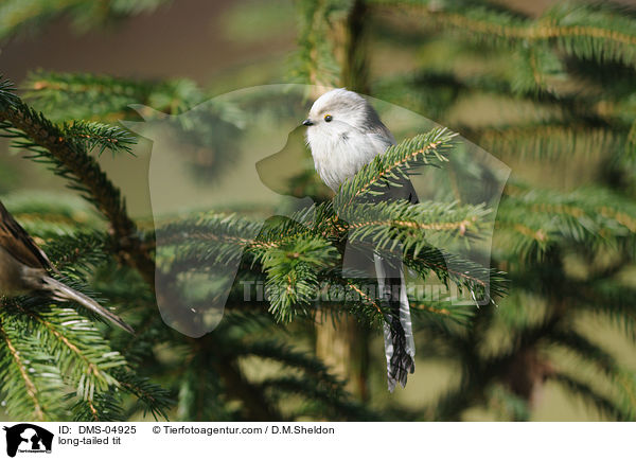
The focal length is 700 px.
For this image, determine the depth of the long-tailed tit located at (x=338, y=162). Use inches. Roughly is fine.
12
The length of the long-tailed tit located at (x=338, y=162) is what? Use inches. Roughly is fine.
5
